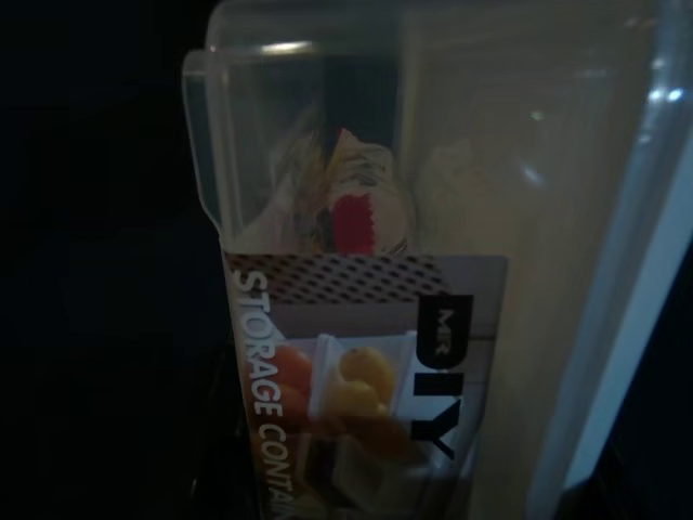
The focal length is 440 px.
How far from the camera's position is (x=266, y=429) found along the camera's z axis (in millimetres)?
67

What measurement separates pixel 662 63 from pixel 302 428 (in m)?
0.102

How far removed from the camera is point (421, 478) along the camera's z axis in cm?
6.8

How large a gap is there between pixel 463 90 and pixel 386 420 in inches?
2.75

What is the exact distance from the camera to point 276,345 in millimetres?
64

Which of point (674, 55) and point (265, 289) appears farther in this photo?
point (674, 55)

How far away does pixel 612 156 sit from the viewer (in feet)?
0.307

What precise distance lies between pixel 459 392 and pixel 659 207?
68 millimetres

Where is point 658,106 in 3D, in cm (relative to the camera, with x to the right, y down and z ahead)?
(6.5, -3.2, 9.3)

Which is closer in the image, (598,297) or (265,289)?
(265,289)

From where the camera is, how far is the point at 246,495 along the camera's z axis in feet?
0.208

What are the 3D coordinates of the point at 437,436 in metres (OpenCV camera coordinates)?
(0.013, 0.027, 0.066)

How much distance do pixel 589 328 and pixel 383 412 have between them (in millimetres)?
53

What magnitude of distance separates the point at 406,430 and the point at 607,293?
0.059 m

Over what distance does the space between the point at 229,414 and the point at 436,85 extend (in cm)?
7.7

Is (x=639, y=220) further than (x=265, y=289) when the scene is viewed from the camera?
Yes

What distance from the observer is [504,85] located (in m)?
0.093

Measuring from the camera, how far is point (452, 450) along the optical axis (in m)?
0.067

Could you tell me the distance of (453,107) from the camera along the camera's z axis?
9.5 cm

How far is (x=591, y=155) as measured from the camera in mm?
93

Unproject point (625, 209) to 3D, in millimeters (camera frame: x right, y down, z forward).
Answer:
(60, -11, 95)
